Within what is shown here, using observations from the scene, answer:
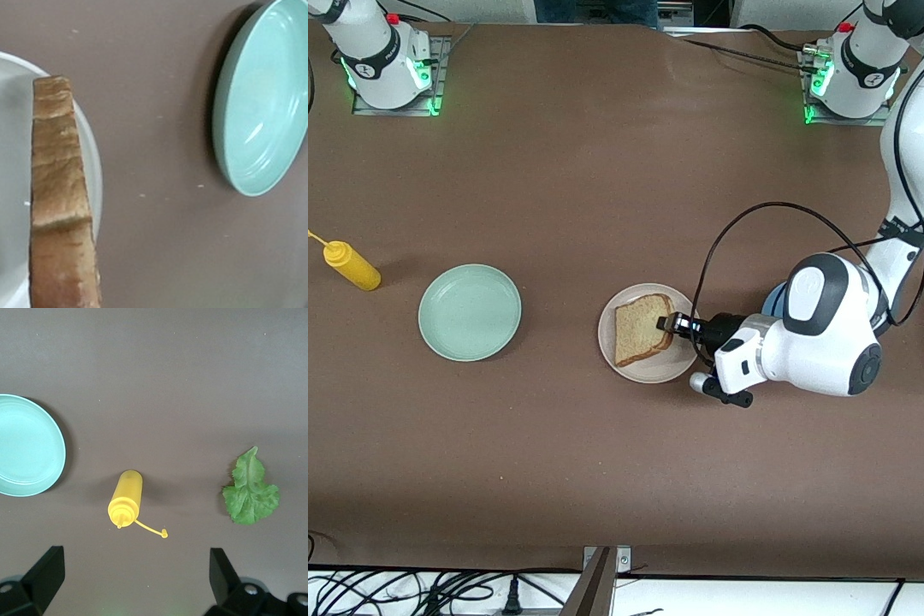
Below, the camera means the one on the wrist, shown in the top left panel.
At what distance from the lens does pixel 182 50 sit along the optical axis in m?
0.403

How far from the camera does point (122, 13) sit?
1.100ft

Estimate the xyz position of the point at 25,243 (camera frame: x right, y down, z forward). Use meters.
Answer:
(-0.083, 0.058, 0.306)

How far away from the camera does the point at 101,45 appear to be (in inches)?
12.86

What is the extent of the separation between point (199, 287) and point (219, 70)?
236 millimetres

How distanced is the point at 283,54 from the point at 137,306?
1.001 ft

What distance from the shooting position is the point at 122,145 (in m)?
0.369

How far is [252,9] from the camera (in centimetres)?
48.1

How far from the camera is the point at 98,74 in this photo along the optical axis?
0.331 m

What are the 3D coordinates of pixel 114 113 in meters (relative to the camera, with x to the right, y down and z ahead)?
(-0.029, -0.030, 0.354)

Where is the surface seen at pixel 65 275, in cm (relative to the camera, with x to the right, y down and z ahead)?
(-2.3, 3.2, 12.6)

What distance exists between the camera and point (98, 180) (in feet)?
1.046

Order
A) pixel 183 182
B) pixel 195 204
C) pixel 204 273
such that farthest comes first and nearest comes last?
pixel 204 273
pixel 195 204
pixel 183 182

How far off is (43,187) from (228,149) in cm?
35.0

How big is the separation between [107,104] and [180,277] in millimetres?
229

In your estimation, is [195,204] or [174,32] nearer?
[174,32]

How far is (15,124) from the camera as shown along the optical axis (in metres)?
0.276

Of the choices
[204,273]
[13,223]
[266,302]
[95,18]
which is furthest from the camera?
[266,302]

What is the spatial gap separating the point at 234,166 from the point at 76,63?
0.241 metres

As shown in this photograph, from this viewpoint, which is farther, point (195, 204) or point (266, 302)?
point (266, 302)

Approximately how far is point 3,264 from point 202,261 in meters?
0.275

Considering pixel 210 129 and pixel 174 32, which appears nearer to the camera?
pixel 174 32

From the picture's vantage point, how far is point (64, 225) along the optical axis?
0.447 ft
